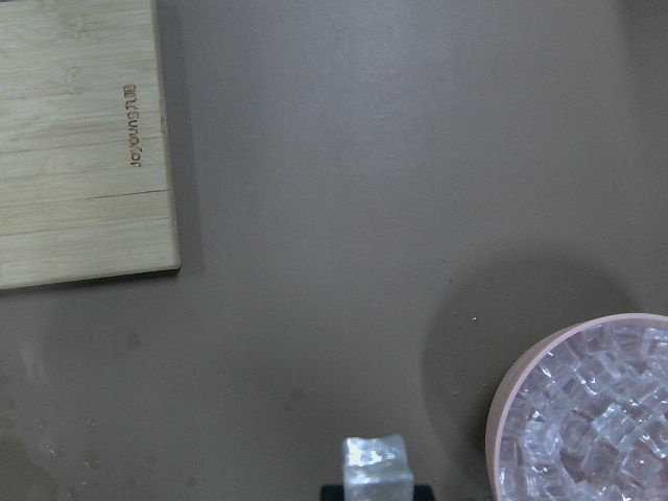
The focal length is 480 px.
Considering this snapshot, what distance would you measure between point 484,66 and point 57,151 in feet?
1.215

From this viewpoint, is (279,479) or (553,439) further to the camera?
(279,479)

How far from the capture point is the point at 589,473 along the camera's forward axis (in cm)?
35.6

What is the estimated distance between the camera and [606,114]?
42.7 centimetres

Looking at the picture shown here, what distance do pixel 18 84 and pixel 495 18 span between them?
413 mm

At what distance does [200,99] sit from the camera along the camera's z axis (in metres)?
0.418

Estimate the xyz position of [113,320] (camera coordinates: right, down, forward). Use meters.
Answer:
(-0.184, 0.060, 0.401)

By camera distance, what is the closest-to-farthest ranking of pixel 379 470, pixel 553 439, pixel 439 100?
pixel 379 470, pixel 553 439, pixel 439 100

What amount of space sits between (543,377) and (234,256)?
25.5cm

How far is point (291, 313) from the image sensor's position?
405 millimetres

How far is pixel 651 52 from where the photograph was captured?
0.433 meters

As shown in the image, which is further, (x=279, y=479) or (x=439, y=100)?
(x=439, y=100)

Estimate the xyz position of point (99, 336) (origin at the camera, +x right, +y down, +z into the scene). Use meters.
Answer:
(-0.195, 0.073, 0.399)

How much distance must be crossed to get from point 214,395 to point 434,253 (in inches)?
8.63

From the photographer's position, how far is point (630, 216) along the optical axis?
420 mm

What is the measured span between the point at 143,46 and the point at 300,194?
18.0cm

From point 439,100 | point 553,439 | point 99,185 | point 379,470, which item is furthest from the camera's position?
point 439,100

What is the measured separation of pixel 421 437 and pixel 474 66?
0.324m

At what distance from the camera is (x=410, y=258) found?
0.412m

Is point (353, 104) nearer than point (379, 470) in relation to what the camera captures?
No

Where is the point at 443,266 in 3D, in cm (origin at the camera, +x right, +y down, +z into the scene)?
(9.2, 1.5, 41.2)

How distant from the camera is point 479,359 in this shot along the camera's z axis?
0.406m

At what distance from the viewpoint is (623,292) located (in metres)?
0.415
